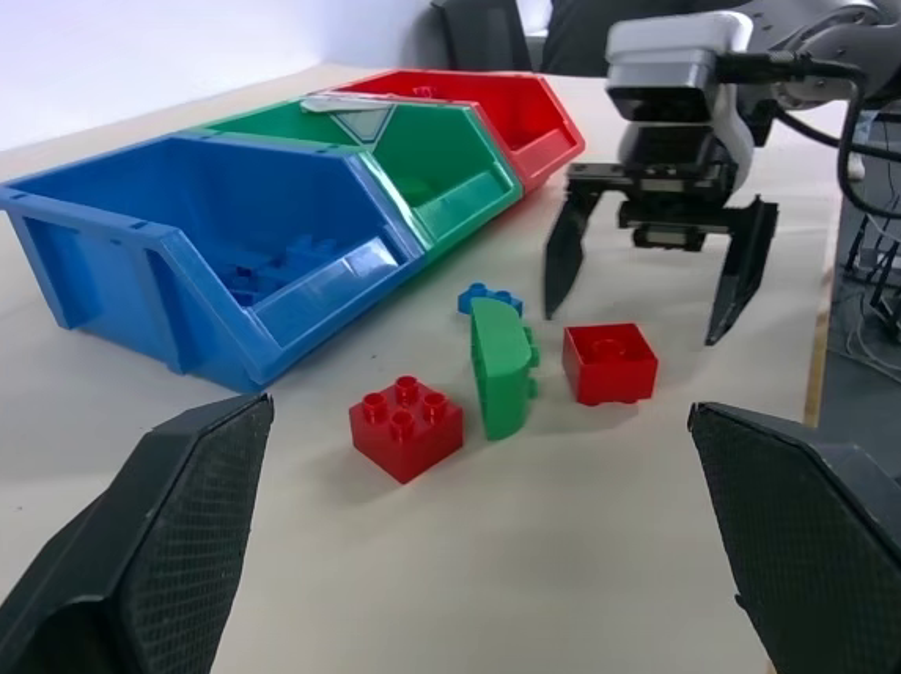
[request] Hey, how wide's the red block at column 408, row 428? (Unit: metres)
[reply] 0.039 m
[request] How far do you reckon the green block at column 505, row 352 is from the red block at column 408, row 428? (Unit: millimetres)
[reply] 52 mm
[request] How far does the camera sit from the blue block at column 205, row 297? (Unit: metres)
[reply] 0.240 m
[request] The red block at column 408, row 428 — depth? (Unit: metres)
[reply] 0.218 m
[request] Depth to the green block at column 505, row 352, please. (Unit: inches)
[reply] 9.5 in
